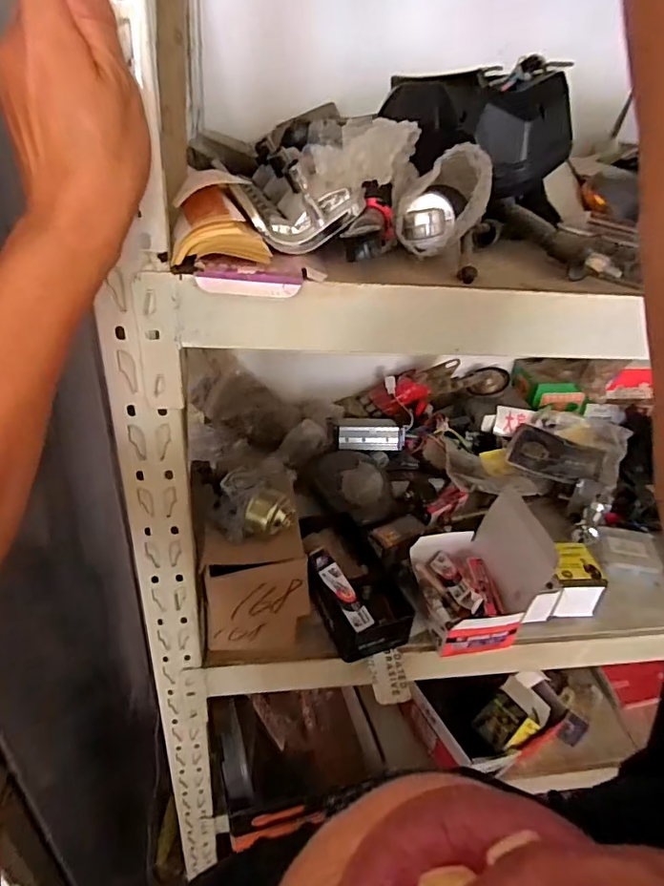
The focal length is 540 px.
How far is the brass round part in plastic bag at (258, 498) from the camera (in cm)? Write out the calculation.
Edge pixels: (213, 508), (295, 508)
True size ≈ 8.1 cm
Apparent size = 295 - 213 = 82 px
Depth = focal length × true size / apparent size = 540 × 8.1 / 82 = 53.3 cm
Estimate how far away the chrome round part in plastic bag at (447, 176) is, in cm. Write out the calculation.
Edge pixels: (399, 243), (491, 160)
True size ≈ 8.7 cm
Apparent size = √((491 - 399)² + (243 - 160)²) = 124 px
Depth = focal length × true size / apparent size = 540 × 8.7 / 124 = 37.9 cm
